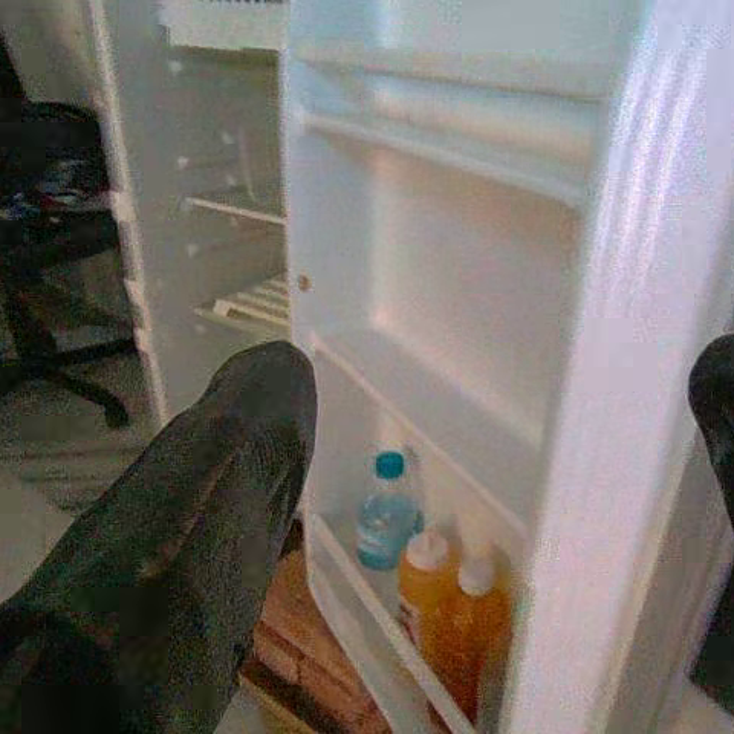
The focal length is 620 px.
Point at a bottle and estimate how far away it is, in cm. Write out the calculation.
Pixel: (389, 519)
Opposite edges: (373, 570), (403, 475)
Span in the image = √((403 - 373)² + (570 - 475)²) = 100 px
True span ≈ 9.9 cm
Distance = focal length · true span / span in the image = 620 · 9.9 / 100 = 61.4 cm
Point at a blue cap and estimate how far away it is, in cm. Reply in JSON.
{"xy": [389, 465], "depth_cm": 57.1}
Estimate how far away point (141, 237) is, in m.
0.829
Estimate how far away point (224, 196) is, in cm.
91.0
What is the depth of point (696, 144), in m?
0.218
